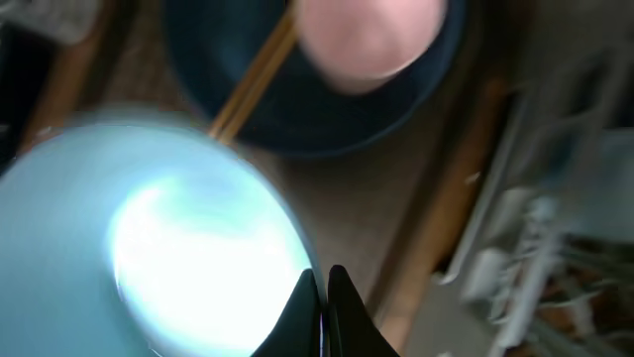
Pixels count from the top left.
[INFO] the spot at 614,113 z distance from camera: 15.4 cm.
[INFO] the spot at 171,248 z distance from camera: 13.2 cm.
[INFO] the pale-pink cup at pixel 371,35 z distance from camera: 17.1 cm.
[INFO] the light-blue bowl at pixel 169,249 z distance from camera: 13.2 cm.
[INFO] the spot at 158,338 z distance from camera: 13.5 cm.
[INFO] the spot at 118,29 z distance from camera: 27.2 cm.
